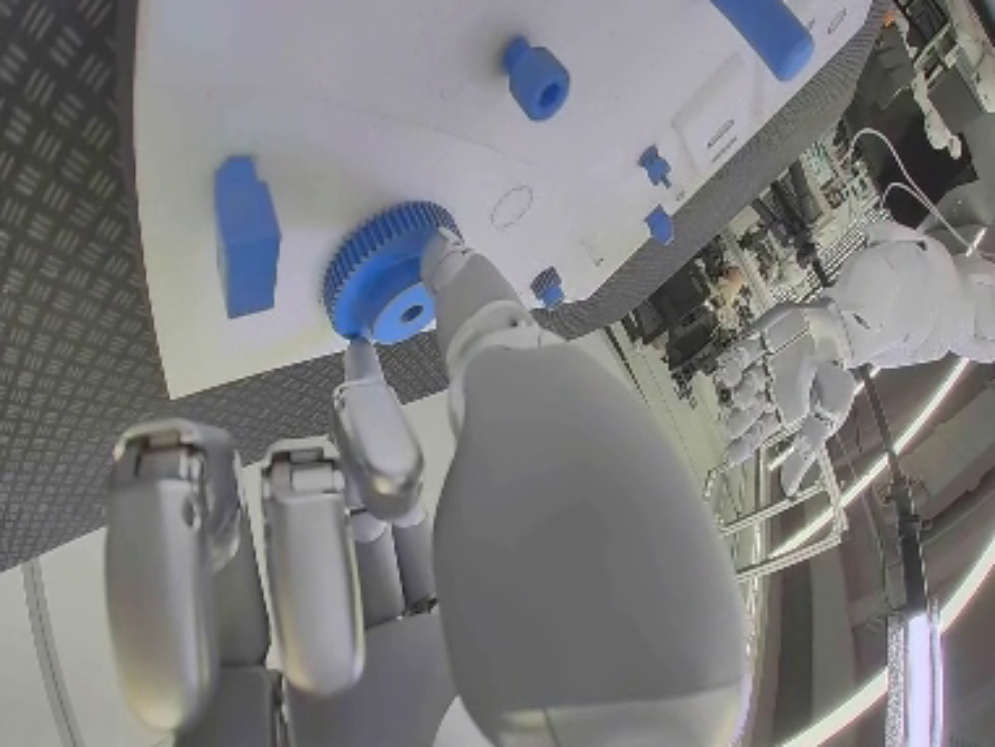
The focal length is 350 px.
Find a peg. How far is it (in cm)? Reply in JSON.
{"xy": [539, 74], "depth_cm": 6.9}
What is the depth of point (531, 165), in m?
0.140
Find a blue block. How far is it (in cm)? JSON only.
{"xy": [246, 233], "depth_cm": 6.5}
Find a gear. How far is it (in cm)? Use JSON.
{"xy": [387, 275], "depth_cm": 12.7}
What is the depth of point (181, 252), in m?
0.081
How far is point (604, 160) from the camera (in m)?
0.167
